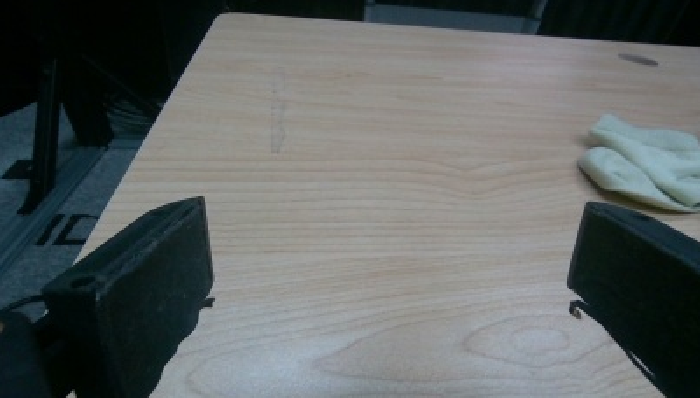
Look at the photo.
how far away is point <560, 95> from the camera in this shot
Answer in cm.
37.1 centimeters
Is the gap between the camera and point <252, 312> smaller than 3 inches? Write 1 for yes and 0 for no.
0
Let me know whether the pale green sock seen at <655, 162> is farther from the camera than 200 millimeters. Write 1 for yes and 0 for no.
1
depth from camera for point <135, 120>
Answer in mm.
1254 millimeters
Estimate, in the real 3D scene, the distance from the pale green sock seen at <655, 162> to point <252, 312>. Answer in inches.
10.8 inches
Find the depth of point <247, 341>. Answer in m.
0.139 meters
